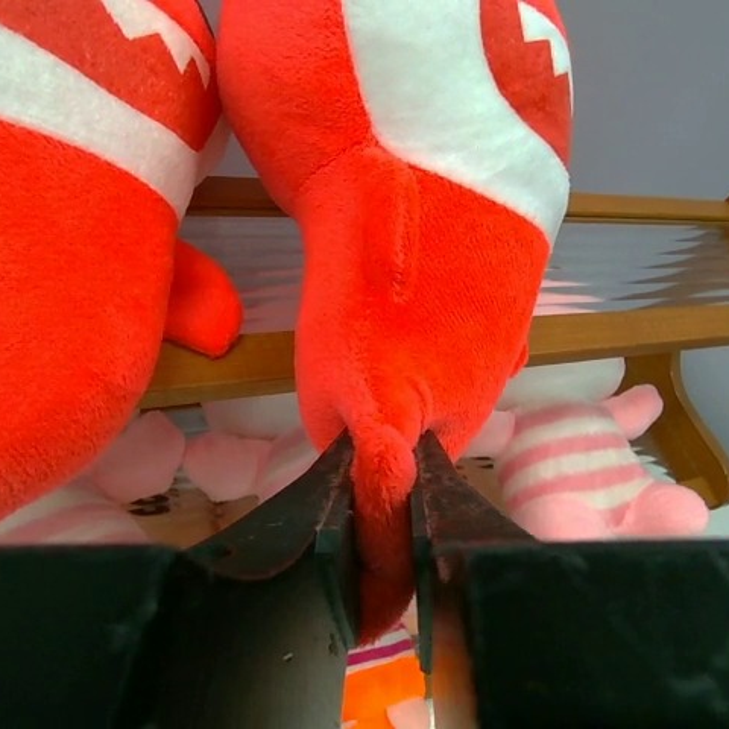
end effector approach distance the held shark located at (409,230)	34 millimetres
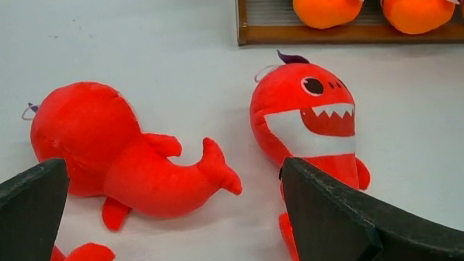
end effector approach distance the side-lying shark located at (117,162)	124 millimetres
